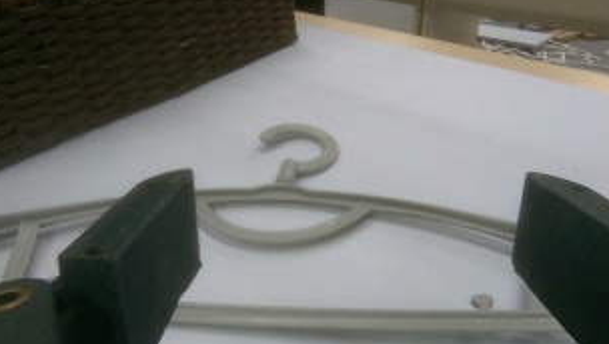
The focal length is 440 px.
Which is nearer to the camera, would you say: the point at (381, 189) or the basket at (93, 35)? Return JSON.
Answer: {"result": "point at (381, 189)"}
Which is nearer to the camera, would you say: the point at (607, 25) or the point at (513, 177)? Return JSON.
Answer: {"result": "point at (513, 177)"}
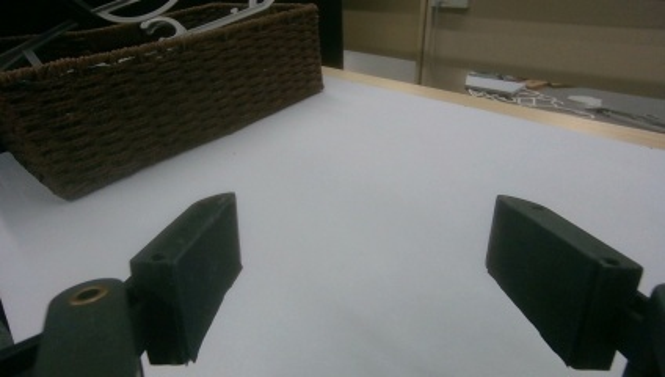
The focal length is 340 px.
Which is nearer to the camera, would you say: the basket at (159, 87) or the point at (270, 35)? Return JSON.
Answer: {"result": "basket at (159, 87)"}
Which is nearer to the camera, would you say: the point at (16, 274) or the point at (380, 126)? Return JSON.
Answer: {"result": "point at (16, 274)"}
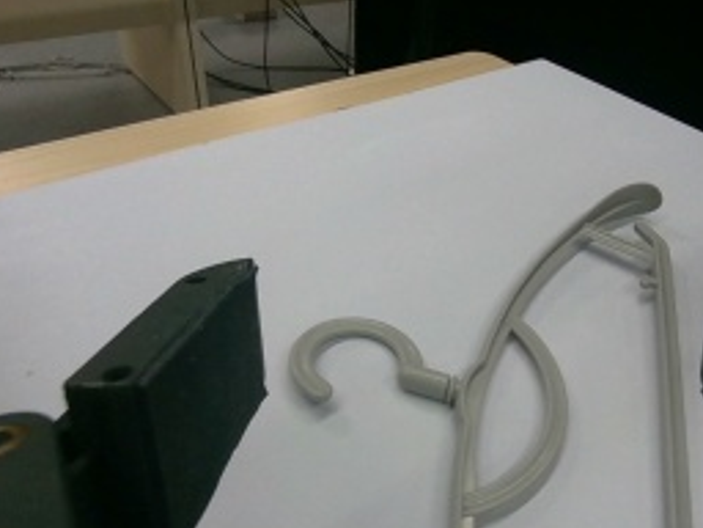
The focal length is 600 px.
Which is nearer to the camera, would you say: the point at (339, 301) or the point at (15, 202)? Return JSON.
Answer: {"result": "point at (339, 301)"}
